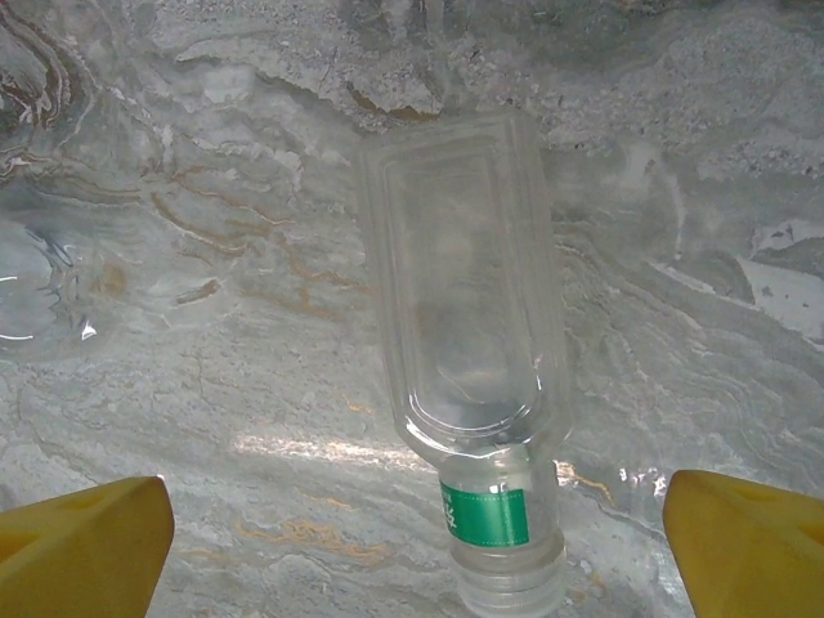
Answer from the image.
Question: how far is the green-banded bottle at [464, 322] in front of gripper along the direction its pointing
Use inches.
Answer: 4.4 in

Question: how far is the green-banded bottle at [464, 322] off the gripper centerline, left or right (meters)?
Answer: right: 0.020 m

